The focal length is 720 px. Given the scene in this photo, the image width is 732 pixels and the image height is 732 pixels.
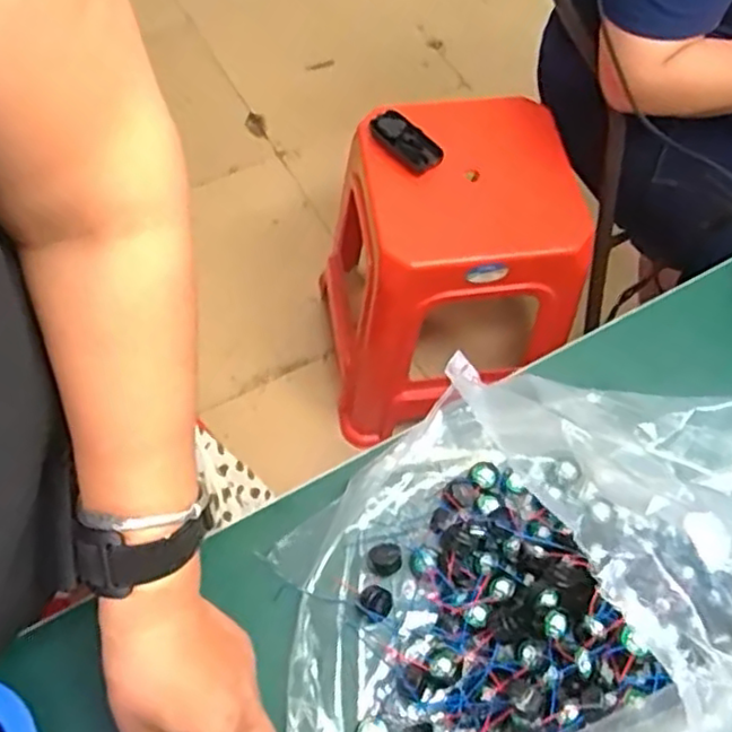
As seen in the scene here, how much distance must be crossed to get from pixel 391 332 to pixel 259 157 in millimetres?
828

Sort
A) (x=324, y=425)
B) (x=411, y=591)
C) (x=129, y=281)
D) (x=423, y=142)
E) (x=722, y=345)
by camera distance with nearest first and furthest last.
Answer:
(x=129, y=281)
(x=411, y=591)
(x=722, y=345)
(x=423, y=142)
(x=324, y=425)

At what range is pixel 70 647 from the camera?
46.1cm

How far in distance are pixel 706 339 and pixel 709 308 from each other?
26 millimetres

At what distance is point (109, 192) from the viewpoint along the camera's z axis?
266mm

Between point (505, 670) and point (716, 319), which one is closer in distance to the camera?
point (505, 670)

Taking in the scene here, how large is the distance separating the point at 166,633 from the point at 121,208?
21.7 cm

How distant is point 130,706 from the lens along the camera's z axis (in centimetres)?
36.7

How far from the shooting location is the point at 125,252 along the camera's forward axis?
11.20 inches

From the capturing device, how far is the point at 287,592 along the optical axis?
46.0 cm

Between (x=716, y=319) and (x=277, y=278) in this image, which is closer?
(x=716, y=319)

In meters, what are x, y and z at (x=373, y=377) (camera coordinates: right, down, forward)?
(0.012, 0.020, 1.186)

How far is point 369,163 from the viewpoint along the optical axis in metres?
1.02

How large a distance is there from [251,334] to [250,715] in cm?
109.9

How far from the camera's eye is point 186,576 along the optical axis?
383mm

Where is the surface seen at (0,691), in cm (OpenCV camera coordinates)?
(-20.9, 18.6, 41.2)

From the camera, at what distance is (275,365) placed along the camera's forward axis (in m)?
1.39

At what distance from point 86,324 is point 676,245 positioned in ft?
3.12

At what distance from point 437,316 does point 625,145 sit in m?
0.49

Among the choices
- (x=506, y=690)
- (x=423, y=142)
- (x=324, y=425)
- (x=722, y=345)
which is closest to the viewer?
(x=506, y=690)

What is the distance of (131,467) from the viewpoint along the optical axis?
0.33 meters

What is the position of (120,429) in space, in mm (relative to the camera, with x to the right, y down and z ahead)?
(-110, 29, 322)

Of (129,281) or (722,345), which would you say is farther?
(722,345)
